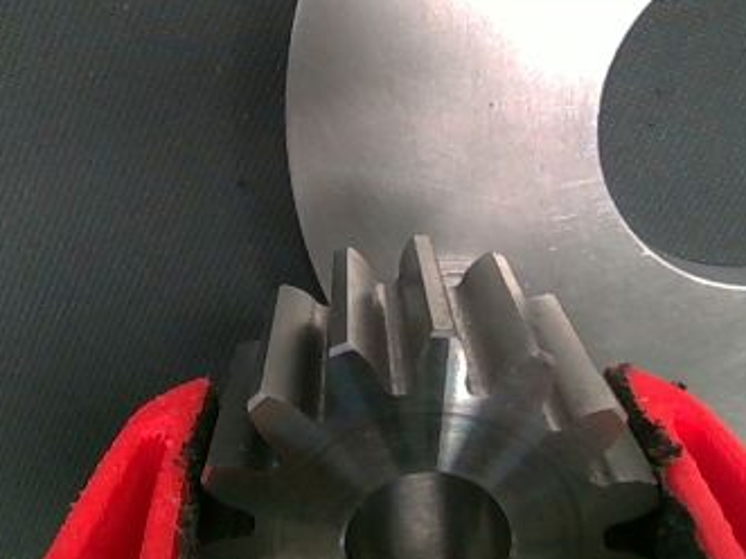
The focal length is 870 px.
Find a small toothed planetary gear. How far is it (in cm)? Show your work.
Location: (427, 515)
Opposite edges: (203, 477), (652, 477)
Span in pixels = 652 - 203 = 449 px
Physical span ≈ 3.9 cm
Depth = focal length * physical span / span in pixels = 870 * 3.9 / 449 = 7.6 cm
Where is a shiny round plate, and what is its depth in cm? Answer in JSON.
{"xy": [508, 41], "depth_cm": 11.2}
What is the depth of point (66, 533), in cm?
7.0
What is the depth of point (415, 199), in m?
0.118
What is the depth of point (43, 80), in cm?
11.9
